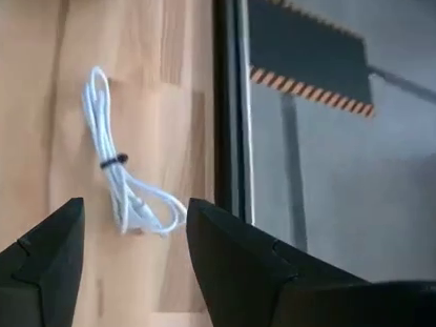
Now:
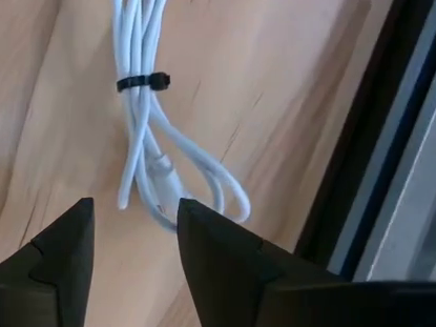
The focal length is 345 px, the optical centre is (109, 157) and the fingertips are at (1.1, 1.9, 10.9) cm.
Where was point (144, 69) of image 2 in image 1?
[113, 153]
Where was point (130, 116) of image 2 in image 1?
[113, 181]
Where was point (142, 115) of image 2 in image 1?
[121, 178]
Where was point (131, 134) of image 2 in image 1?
[117, 190]
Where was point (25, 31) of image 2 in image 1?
[36, 144]
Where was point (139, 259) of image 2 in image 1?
[137, 264]
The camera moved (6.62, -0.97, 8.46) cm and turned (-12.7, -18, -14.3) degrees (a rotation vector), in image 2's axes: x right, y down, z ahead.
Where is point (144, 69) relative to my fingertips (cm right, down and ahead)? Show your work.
Match in image 1: (113, 153)
Lens distortion: small
Without the rotation = (113, 153) rotated by (12.7, 18, 14.3) degrees = (238, 88)
Parallax in x = 238 - 144 = 94 px
Pixels from centre = 238 - 109 = 129 px
Depth = (focal length · move right - pixels from centre · move ahead) / parallax = (345 · 6.62 - 129 · 8.46) / 94 = (2283.9 - 1091.34) / 94 = 1192.56 / 94 = 12.7 cm
Right of the camera = (x - centre x) · depth / focal length = (144 - 109) · 12.7 / 345 = 1.3 cm
Down from the camera = (y - centre y) · depth / focal length = (69 - 157) · 12.7 / 345 = -3.2 cm
From the fingertips = (right, down, depth) - fingertips = (1.3, -3.2, 12.7) - (1.1, 1.9, 10.9) = (0.2, -5.1, 1.8) cm
Between the fingers? no
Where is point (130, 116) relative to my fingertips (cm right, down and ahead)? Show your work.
Match in image 1: (113, 181)
Lens distortion: small
Without the rotation = (113, 181) rotated by (12.7, 18, 14.3) degrees = (229, 118)
Parallax in x = 229 - 130 = 99 px
Pixels from centre = 229 - 109 = 120 px
Depth = (focal length · move right - pixels from centre · move ahead) / parallax = (345 · 6.62 - 120 · 8.46) / 99 = (2283.9 - 1015.2) / 99 = 1268.7 / 99 = 12.8 cm
Right of the camera = (x - centre x) · depth / focal length = (130 - 109) · 12.8 / 345 = 0.8 cm
Down from the camera = (y - centre y) · depth / focal length = (116 - 157) · 12.8 / 345 = -1.5 cm
From the fingertips = (right, down, depth) - fingertips = (0.8, -1.5, 12.8) - (1.1, 1.9, 10.9) = (-0.3, -3.4, 1.9) cm
Between the fingers? no
